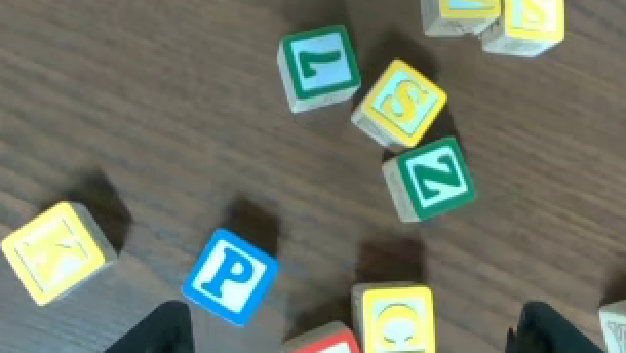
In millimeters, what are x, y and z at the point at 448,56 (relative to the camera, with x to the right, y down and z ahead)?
(68, -61, 330)

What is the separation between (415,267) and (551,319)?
0.234 meters

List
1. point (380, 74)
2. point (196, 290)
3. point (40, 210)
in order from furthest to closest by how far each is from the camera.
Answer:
point (380, 74) > point (40, 210) > point (196, 290)

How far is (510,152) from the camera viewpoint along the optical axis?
0.329 meters

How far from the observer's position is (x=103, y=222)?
1.002 ft

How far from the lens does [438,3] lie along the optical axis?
30.3 cm

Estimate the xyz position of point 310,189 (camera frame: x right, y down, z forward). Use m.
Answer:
(-0.001, 0.006, 0.317)

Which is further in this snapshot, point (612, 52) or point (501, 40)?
point (612, 52)

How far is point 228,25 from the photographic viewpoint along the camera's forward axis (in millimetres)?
319

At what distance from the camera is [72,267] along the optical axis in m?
0.273

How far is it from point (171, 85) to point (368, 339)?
0.145m

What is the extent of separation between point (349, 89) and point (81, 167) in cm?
12.6

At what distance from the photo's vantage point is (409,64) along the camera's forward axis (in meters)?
0.327

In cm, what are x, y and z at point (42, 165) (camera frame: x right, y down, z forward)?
(-12.0, -0.6, 30.4)

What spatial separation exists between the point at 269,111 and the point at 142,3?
0.262ft

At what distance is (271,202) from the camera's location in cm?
31.4

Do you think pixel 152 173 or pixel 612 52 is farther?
pixel 612 52

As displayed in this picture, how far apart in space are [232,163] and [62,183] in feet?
0.248

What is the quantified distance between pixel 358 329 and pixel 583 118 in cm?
15.8

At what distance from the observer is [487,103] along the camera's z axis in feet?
1.082

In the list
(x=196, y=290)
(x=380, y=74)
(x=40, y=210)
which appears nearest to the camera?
(x=196, y=290)

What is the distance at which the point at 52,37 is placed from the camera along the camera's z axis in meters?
0.310
